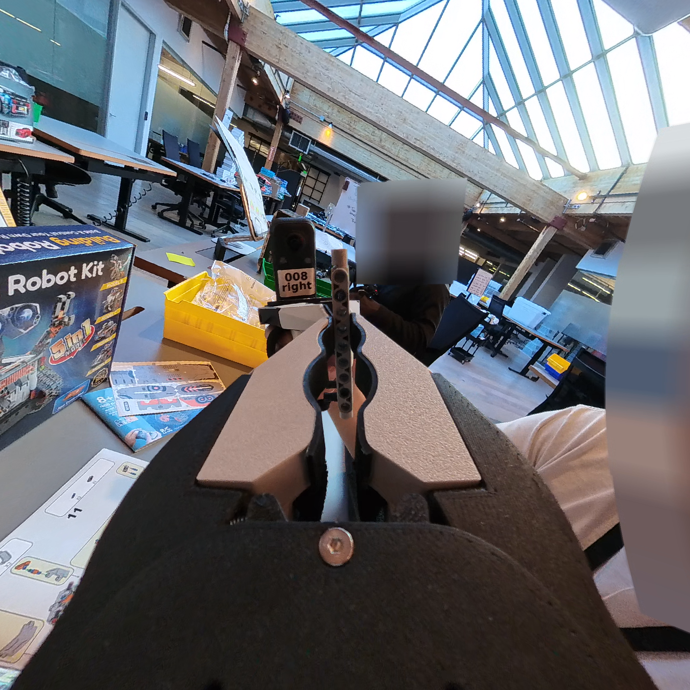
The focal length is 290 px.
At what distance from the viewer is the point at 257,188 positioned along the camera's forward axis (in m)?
1.43

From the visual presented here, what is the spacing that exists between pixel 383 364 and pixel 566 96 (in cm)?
747.5

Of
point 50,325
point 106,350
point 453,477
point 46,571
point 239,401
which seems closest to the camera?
point 453,477

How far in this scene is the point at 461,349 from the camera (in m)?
4.37

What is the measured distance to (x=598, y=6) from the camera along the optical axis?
3.74 metres

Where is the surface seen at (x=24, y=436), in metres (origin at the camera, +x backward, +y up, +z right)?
(-0.335, -0.106, -0.371)

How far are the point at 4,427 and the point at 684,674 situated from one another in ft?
2.09

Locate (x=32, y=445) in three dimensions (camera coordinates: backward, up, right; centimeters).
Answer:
(-33.1, -11.5, -35.7)

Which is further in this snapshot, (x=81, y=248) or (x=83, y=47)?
(x=83, y=47)

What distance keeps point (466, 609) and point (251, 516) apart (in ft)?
0.13

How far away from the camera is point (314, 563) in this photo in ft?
0.16

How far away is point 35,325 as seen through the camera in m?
0.28

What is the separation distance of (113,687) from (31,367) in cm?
39.2

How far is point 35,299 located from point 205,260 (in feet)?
2.87

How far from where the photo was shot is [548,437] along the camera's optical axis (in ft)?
1.25

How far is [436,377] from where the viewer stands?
3.70 inches

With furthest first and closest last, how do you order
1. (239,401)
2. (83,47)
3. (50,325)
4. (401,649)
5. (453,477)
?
(83,47) > (50,325) > (239,401) > (453,477) > (401,649)

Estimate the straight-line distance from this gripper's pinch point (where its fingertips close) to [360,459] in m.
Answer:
0.09

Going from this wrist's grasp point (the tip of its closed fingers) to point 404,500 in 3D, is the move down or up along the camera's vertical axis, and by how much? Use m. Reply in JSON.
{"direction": "down", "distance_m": 0.047}

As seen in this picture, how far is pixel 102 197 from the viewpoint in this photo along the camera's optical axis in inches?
142.37

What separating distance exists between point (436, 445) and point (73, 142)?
278.1 centimetres

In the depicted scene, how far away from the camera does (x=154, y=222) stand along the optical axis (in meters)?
3.75

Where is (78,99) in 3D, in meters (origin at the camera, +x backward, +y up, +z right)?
(-4.280, 3.631, -3.934)

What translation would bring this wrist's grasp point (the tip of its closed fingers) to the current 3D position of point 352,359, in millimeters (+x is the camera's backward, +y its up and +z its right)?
(12, -21, 4)

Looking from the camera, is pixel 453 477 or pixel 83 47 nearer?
pixel 453 477

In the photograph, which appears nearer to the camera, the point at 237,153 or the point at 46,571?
the point at 46,571

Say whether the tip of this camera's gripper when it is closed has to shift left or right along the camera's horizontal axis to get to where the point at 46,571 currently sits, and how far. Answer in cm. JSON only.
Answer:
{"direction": "left", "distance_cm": 25.7}
